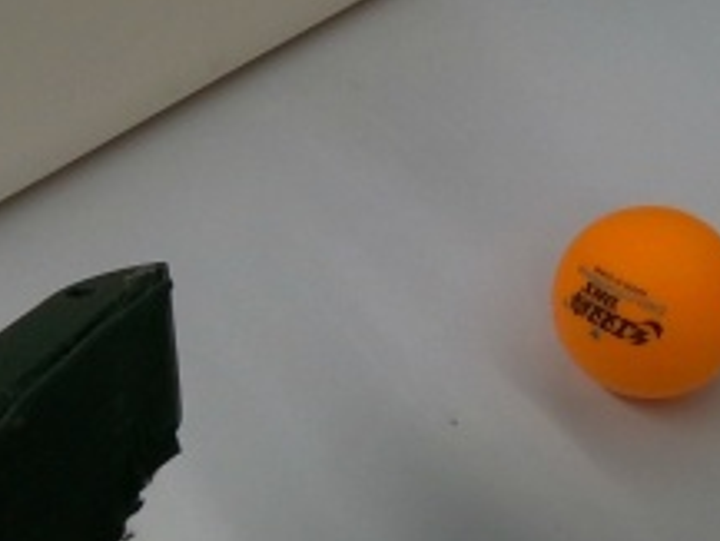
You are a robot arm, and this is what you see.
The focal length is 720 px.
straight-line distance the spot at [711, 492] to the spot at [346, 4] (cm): 18.0
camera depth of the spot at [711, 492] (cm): 14.3
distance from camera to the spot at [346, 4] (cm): 23.6
